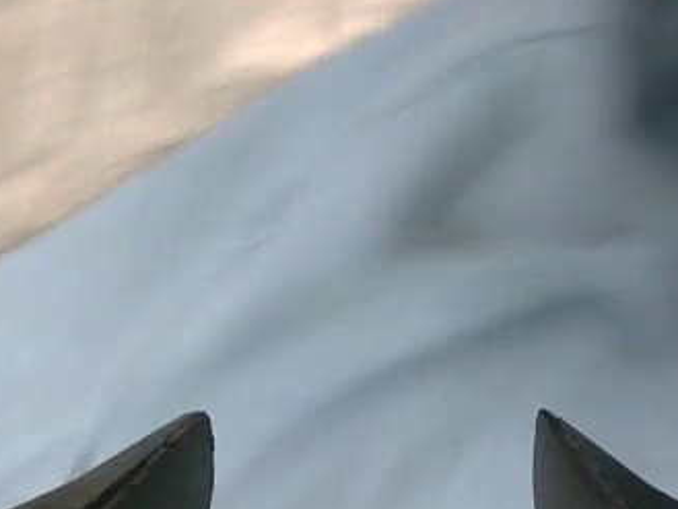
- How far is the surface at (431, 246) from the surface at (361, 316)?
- roughly 28 mm
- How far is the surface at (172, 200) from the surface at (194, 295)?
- roughly 27 mm
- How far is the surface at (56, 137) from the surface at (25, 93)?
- roughly 15 mm
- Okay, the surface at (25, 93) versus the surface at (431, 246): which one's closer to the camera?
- the surface at (431, 246)
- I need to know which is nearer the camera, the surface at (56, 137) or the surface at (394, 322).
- the surface at (394, 322)
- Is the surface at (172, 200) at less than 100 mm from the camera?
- no
